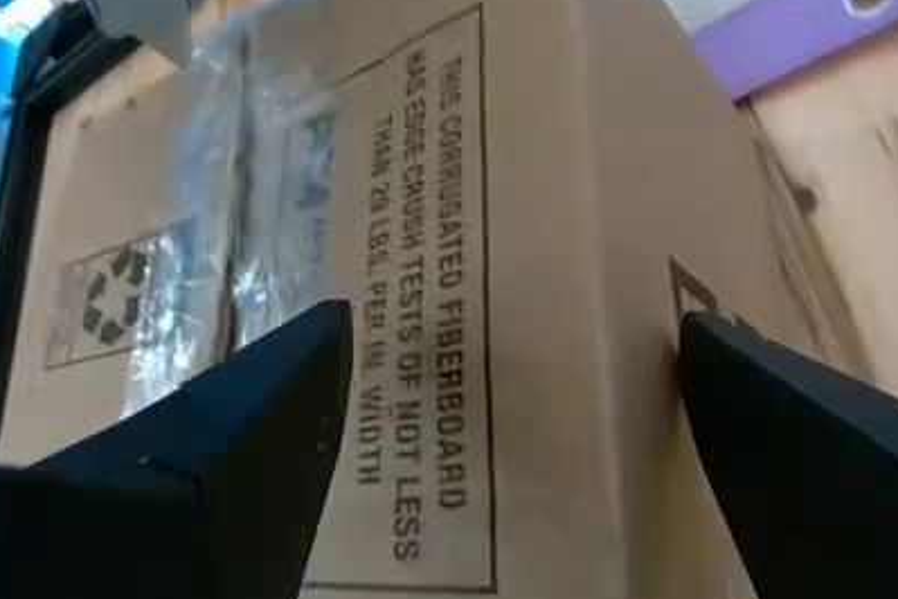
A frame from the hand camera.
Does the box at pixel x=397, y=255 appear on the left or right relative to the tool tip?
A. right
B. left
B

